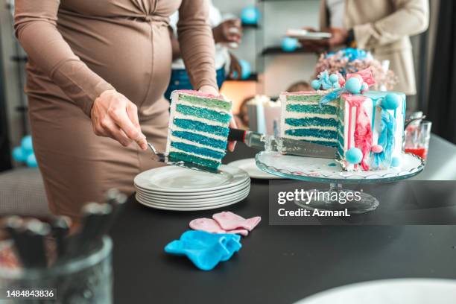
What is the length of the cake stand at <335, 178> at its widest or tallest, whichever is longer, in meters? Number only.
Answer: 0.276
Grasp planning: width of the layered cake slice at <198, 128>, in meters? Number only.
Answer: 0.114
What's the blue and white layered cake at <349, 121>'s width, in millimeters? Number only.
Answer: 224
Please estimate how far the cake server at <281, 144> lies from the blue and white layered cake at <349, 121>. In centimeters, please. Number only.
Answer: 14.5
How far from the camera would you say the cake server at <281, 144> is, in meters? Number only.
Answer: 1.363
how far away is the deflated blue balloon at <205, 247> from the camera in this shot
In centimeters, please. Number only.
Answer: 105.2
